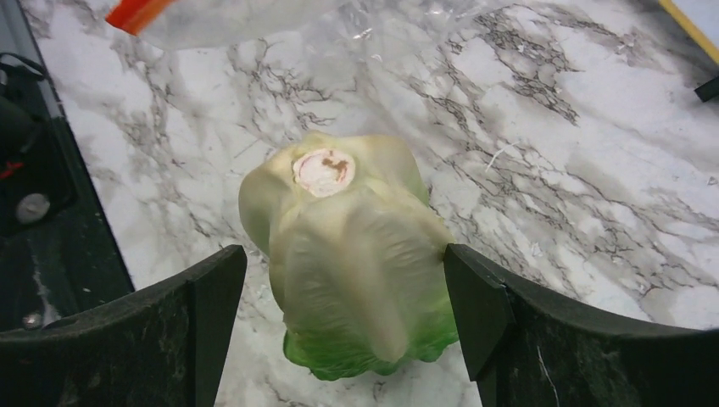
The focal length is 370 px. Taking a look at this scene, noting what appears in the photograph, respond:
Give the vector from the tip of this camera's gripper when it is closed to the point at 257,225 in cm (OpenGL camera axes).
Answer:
(-3.6, 1.0, -0.1)

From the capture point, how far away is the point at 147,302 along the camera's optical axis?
8.7cm

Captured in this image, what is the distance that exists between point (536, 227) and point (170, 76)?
0.373 m

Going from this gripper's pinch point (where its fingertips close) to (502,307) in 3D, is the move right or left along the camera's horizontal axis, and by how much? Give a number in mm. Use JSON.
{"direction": "right", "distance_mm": 42}

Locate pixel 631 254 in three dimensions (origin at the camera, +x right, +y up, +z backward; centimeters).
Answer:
(19.4, -3.5, -26.1)

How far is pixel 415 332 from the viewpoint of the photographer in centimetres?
16.4

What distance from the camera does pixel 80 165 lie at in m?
0.346

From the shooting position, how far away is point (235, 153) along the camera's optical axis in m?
0.331

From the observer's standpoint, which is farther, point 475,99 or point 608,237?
point 475,99

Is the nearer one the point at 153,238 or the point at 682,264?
the point at 682,264

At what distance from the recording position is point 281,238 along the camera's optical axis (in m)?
0.129

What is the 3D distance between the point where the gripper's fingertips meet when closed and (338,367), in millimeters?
60

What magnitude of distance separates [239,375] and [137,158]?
22.0cm

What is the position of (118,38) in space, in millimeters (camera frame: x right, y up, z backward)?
(-272, 187, -404)

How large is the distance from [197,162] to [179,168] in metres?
0.018

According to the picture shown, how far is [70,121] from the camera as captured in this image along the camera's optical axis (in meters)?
0.367

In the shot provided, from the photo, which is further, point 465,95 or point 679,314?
point 465,95

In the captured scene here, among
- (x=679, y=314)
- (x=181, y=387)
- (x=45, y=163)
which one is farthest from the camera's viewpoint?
(x=45, y=163)

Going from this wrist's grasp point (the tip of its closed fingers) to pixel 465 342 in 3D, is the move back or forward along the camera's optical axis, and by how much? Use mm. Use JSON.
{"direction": "back", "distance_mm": 23}

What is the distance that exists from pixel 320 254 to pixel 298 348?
2.23 inches

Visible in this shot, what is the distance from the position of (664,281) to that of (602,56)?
20.0cm

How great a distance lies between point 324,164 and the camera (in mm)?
134

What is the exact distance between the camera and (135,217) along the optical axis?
0.318m

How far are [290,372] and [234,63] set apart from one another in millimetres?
296

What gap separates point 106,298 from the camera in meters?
0.293

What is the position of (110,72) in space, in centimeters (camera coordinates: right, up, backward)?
(-26.8, 14.2, -38.7)

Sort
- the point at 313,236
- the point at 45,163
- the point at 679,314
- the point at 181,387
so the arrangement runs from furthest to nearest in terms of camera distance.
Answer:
the point at 45,163 → the point at 679,314 → the point at 313,236 → the point at 181,387
